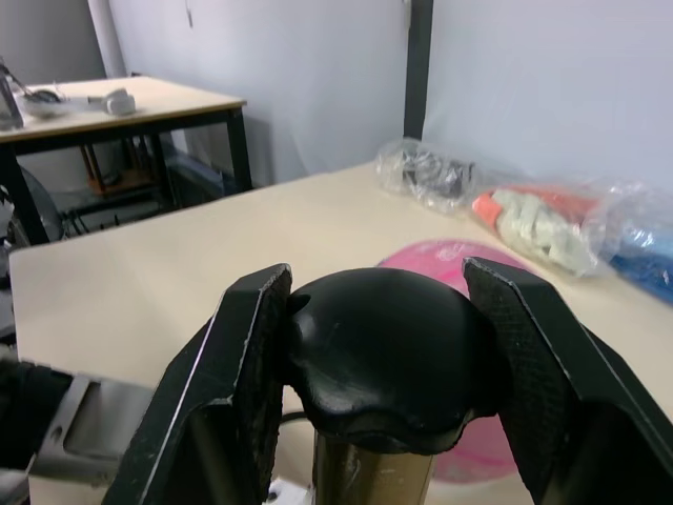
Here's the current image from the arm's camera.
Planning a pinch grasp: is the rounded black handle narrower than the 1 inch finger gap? no
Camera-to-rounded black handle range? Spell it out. three inches
